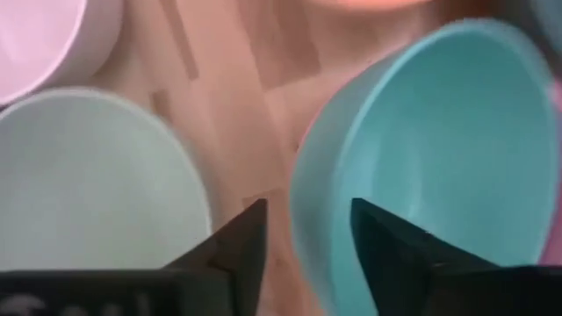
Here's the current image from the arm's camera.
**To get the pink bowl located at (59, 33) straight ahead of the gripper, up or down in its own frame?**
up

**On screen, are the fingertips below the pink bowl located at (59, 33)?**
yes

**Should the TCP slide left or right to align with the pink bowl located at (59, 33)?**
left

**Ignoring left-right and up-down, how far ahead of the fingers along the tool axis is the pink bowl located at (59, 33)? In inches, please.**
~5.2in

